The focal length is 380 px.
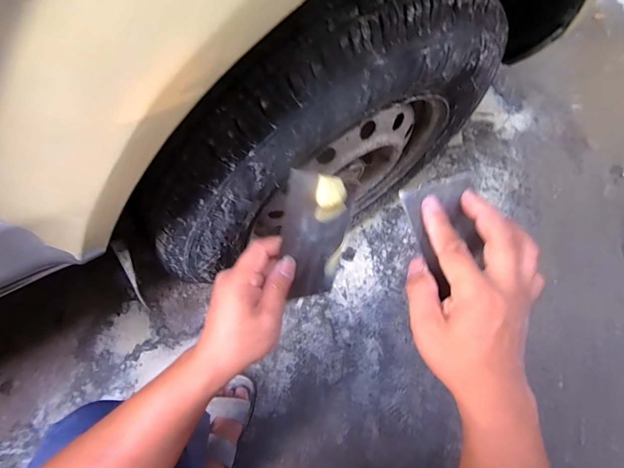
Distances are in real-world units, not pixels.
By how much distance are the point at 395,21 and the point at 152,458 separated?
42.7 centimetres

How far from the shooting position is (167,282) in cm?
84.8

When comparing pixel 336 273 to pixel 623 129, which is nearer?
pixel 336 273

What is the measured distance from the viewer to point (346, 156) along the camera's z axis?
1.703ft

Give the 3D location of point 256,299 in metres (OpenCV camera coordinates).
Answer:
(-0.047, 0.055, 0.322)

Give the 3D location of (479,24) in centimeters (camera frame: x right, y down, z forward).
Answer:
(18.4, -23.1, 42.1)

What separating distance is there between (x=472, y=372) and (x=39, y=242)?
0.376 meters

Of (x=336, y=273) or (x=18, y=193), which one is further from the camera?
(x=336, y=273)

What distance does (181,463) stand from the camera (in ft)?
1.507

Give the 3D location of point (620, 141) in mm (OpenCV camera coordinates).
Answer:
(866, -260, 1071)

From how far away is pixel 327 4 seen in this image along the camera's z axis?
0.338m

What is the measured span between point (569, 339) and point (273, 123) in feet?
2.873

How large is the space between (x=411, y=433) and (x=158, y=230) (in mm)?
662

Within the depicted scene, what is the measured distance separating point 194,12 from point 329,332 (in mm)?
726

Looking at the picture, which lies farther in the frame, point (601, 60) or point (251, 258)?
point (601, 60)

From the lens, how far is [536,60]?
1.130 meters

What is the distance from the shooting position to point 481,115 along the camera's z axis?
41.86 inches

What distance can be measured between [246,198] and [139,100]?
0.189 metres

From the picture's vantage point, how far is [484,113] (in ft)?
3.488

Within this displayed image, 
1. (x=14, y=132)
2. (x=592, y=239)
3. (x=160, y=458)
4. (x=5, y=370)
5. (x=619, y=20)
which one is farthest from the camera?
(x=619, y=20)

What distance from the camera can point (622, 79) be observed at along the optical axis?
1.157 m

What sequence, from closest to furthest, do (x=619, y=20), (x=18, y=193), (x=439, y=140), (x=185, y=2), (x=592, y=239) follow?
1. (x=185, y=2)
2. (x=18, y=193)
3. (x=439, y=140)
4. (x=592, y=239)
5. (x=619, y=20)

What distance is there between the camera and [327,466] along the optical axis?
76.0 centimetres
